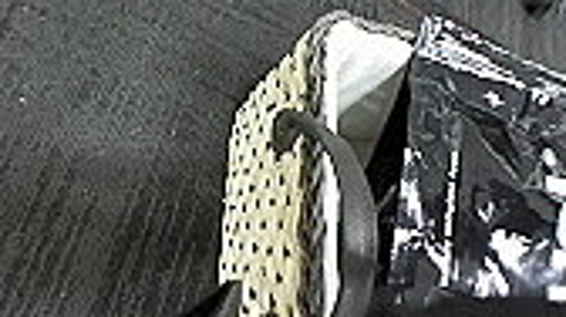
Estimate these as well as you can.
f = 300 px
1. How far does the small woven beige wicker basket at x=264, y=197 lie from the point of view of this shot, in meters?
0.227 meters or so.
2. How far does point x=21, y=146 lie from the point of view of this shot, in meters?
0.251 meters or so.
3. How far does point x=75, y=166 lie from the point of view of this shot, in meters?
0.266 meters or so.
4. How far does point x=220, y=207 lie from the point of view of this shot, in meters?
0.312 meters or so.
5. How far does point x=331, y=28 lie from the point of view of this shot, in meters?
0.189 meters or so.
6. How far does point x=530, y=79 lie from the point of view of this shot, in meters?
0.261 meters or so.
